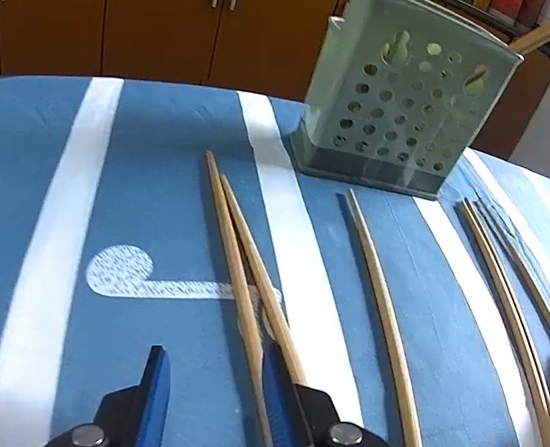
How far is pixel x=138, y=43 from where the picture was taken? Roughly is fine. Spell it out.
one hundred twenty-two centimetres
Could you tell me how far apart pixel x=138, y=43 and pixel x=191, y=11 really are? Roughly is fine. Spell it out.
twenty-one centimetres
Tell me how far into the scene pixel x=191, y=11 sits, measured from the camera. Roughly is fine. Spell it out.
one hundred eighteen centimetres
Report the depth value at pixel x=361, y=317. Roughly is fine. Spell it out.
twenty-one centimetres
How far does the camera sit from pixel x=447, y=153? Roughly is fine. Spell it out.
thirty centimetres
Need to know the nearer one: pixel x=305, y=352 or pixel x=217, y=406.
pixel x=217, y=406
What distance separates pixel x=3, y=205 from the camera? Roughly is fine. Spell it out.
nineteen centimetres
